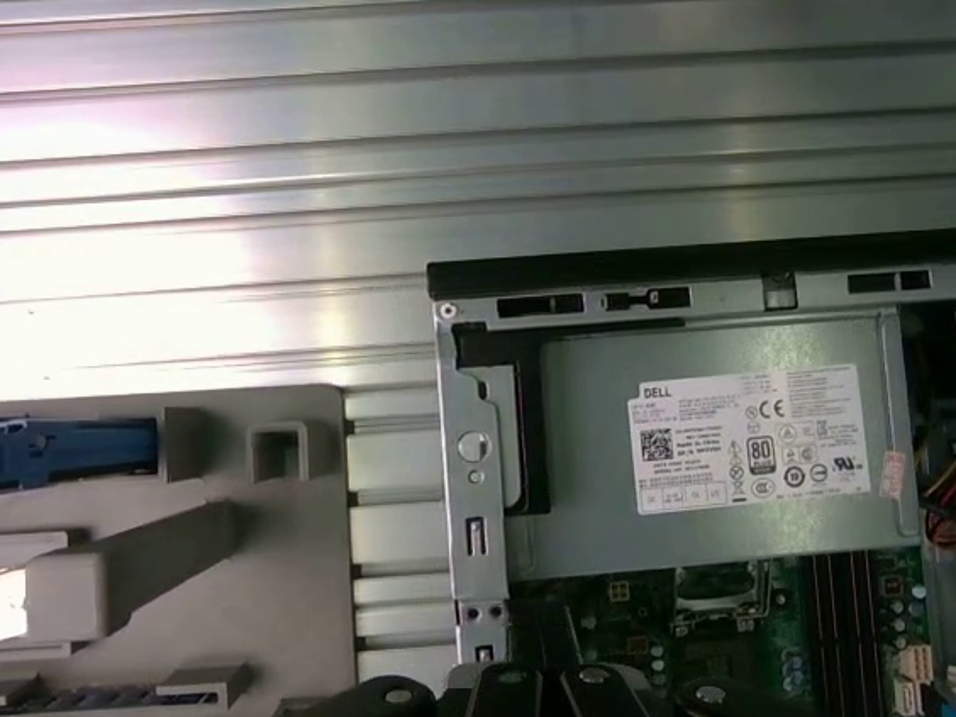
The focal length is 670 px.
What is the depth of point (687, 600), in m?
0.347
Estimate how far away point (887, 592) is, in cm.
34.9
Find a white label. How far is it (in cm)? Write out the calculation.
Position in the image: (722, 441)
Edge pixels: (633, 449), (863, 427)
Size in the image = √((863 − 633)² + (449 − 427)²) = 231 px
True size ≈ 7.6 cm
Distance from the camera = focal length × true size / size in the image = 670 × 7.6 / 231 = 22.0 cm
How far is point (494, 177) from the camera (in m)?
0.381
